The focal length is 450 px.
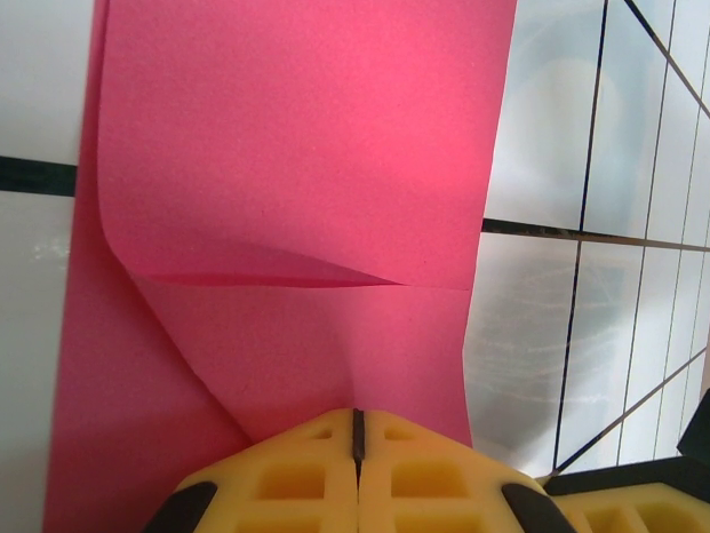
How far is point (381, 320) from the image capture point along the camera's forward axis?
98 millimetres

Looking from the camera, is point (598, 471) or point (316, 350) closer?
point (316, 350)

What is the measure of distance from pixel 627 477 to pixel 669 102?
0.771ft

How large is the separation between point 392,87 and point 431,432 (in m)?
0.07

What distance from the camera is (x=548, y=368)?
0.17m

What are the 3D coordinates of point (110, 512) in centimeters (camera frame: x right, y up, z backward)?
(-3.5, -3.6, -6.4)

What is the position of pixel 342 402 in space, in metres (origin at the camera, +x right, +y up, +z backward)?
(-0.003, -0.028, -0.093)

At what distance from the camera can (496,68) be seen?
0.12 m

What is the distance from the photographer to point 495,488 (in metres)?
0.06

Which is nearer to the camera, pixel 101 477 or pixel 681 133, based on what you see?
pixel 101 477

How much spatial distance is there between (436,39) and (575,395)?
163mm

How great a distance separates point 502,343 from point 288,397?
8.4cm

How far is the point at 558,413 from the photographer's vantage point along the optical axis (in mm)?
185

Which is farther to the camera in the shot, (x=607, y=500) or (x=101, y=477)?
(x=607, y=500)

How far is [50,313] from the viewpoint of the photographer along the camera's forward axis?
0.06 meters

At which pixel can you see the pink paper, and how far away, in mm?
(298,162), 80 mm

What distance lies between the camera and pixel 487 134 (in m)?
0.12

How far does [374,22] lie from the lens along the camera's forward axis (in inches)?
3.50
